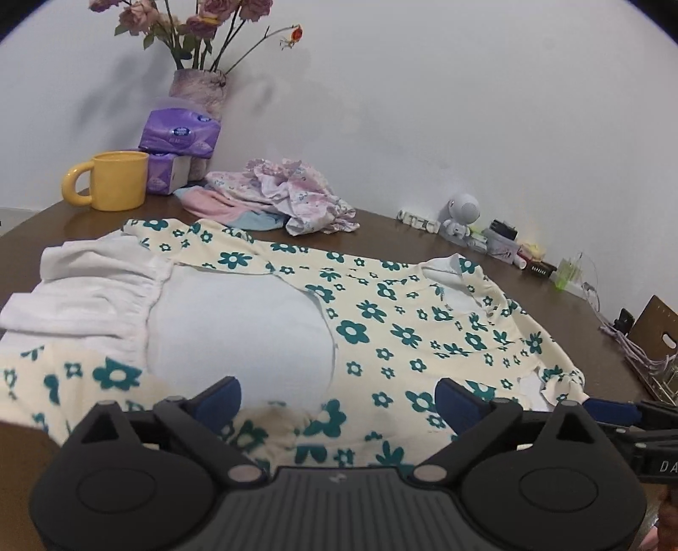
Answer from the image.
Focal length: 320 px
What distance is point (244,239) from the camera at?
13.0 in.
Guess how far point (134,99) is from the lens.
20.4 in.
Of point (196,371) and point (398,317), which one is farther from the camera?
Point (398,317).
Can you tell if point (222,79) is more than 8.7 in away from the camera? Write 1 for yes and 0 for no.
1
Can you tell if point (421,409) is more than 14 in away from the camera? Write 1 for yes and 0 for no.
0
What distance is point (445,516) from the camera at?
1.8 in.
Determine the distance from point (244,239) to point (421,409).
9.9 in.
